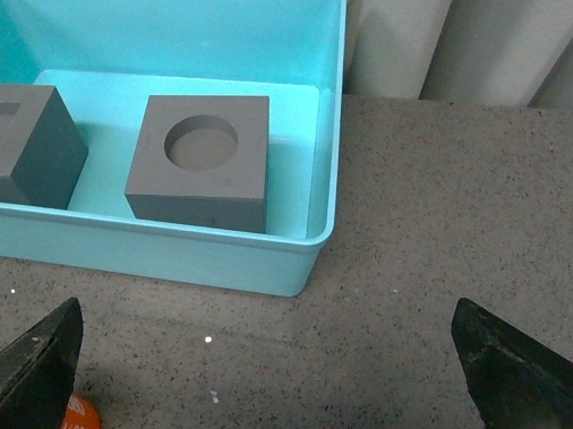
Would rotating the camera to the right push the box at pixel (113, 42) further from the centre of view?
yes
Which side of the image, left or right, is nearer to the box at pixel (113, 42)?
left
